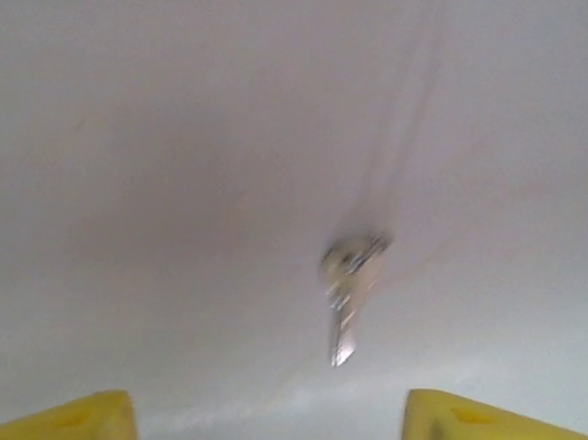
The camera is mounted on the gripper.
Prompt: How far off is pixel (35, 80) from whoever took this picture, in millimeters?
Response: 122 millimeters

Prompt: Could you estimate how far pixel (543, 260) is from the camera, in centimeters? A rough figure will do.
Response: 16 centimeters

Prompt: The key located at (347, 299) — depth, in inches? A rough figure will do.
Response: 6 inches

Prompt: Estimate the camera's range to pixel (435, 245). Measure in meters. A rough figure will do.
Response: 0.15 meters

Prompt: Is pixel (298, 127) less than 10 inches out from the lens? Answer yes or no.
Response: yes

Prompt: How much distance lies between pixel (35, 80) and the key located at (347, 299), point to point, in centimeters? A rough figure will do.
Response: 10 centimeters

